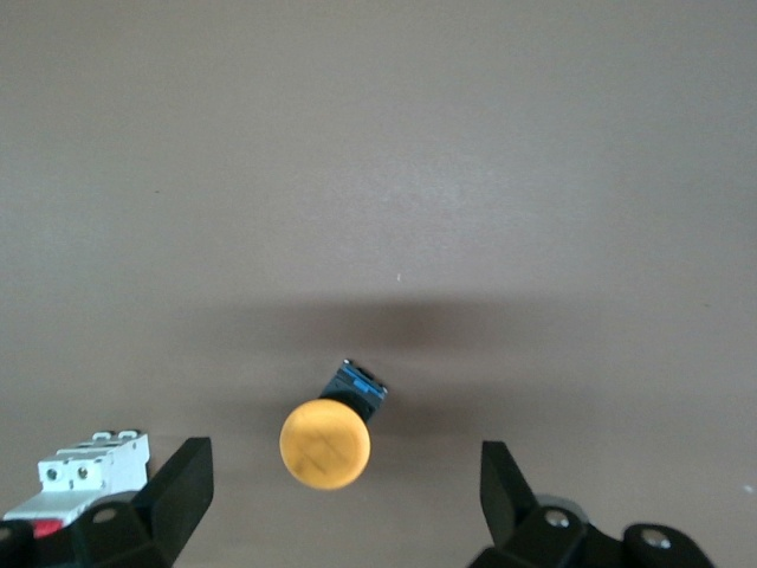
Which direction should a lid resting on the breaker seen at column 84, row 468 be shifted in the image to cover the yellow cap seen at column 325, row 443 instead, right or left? Right
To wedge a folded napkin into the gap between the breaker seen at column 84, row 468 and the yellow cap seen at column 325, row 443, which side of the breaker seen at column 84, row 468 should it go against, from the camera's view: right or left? Right
